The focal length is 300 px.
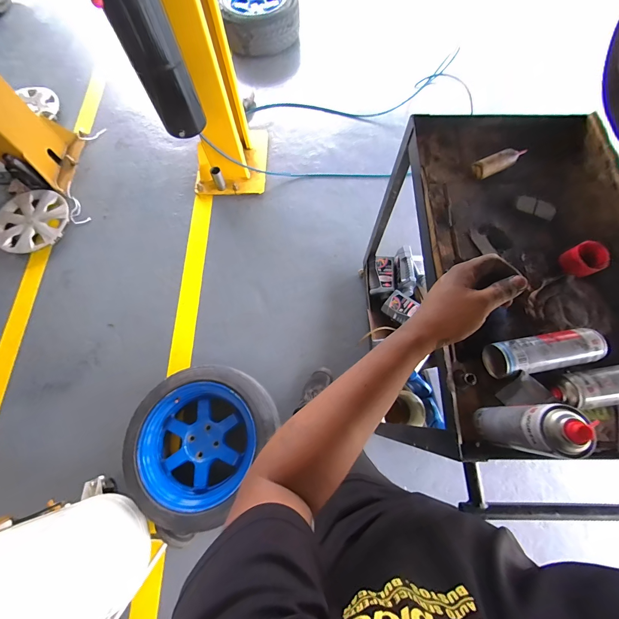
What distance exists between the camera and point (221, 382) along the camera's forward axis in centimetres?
112.2

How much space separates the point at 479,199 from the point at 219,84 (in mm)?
1137

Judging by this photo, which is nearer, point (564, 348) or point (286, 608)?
point (286, 608)

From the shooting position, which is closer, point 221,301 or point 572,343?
point 572,343

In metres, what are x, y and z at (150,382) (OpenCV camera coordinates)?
(-0.763, 0.351, 1.426)

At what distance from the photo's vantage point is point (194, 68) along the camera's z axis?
1174mm

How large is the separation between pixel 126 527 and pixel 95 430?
50.3 cm

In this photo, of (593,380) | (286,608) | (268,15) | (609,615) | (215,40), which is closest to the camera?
(286,608)

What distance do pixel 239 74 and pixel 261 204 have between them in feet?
3.679

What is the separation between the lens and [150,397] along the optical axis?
113.6 cm

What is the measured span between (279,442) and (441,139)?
2.672 feet

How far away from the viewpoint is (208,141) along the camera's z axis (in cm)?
146.3

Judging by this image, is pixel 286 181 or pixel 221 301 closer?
pixel 221 301

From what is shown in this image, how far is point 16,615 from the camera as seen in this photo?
2.234ft

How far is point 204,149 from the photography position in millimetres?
1494

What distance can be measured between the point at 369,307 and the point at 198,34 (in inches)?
48.09

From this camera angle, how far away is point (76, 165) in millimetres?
1695

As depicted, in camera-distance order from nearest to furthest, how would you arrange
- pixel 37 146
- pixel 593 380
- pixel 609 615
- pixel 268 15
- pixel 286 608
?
1. pixel 286 608
2. pixel 609 615
3. pixel 593 380
4. pixel 37 146
5. pixel 268 15

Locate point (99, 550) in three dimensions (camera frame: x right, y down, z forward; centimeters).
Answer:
(-62.6, 72.0, 88.7)

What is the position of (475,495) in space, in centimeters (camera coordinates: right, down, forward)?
(28.0, 31.4, 50.1)

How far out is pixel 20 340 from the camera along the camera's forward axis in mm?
1351

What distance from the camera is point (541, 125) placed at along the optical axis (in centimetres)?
80.3

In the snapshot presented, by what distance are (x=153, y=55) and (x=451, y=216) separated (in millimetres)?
1033
